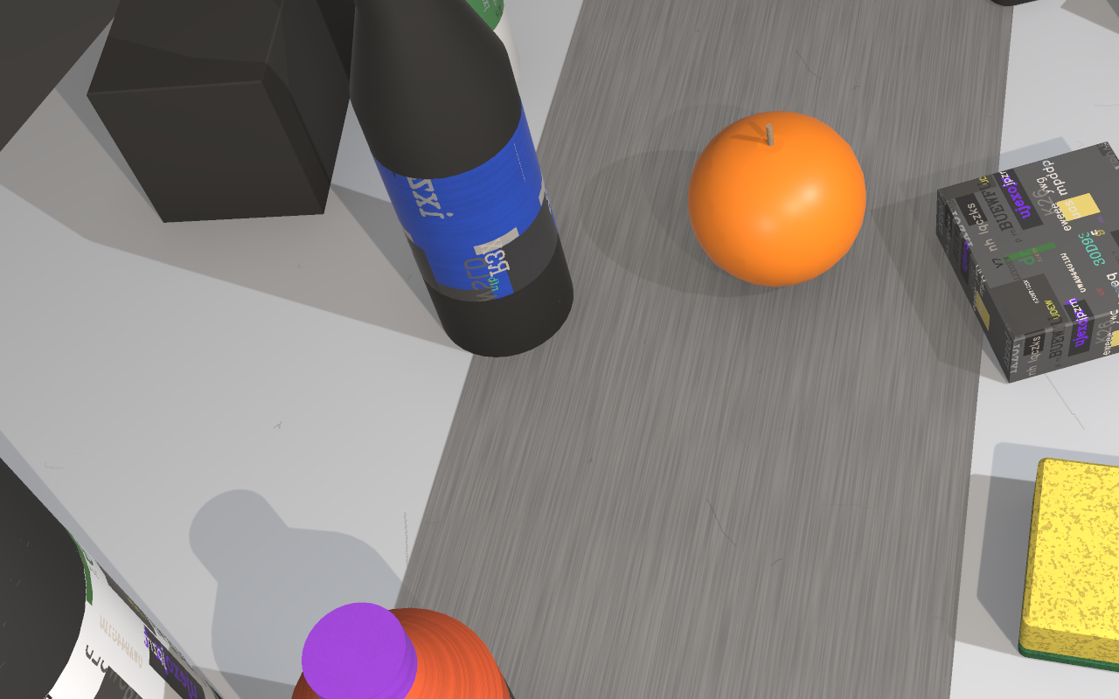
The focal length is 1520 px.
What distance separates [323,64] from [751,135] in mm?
226

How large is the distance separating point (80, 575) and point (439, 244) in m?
0.209

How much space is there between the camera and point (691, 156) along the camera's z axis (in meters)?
0.693

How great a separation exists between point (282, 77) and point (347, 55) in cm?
9.3

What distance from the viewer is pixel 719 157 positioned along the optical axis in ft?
1.991

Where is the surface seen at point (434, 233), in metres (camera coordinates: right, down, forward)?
(-0.048, -0.045, 0.583)

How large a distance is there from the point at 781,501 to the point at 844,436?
0.123 feet

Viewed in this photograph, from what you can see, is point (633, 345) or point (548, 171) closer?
point (633, 345)

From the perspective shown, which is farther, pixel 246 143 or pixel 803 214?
pixel 246 143

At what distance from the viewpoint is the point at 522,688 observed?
55.8 cm

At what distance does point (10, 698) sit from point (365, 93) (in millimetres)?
240

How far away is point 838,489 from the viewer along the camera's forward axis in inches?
22.89

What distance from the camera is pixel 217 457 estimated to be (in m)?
0.644

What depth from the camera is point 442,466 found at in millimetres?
620

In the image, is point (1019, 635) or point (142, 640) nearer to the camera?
point (142, 640)

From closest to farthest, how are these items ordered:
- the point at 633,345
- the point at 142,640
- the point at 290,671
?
the point at 142,640 → the point at 290,671 → the point at 633,345

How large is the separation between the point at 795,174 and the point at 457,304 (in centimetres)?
14.6

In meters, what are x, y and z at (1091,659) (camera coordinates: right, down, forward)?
(0.182, 0.106, 0.518)

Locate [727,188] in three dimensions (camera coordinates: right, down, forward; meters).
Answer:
(0.066, -0.064, 0.599)

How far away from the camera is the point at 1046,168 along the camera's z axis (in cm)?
61.5

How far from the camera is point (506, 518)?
0.600 metres

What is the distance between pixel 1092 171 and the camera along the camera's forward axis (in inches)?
24.00

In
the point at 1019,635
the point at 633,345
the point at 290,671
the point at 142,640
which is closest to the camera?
the point at 142,640
